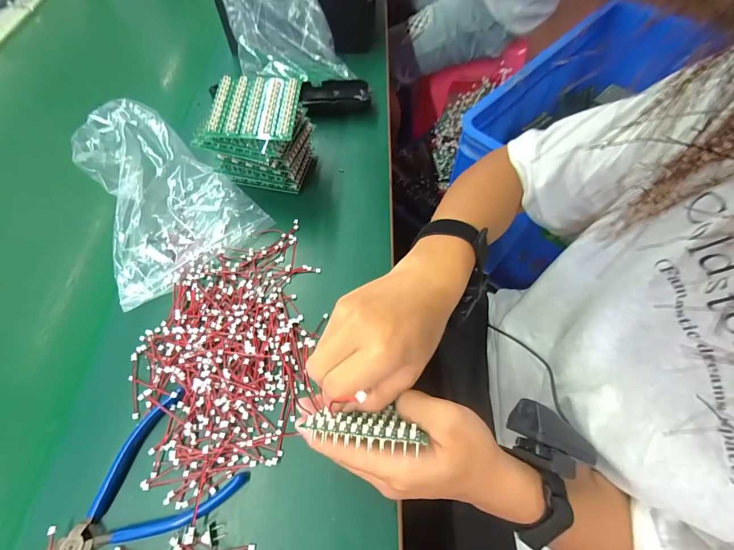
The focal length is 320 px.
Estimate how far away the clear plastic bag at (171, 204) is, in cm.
36.2
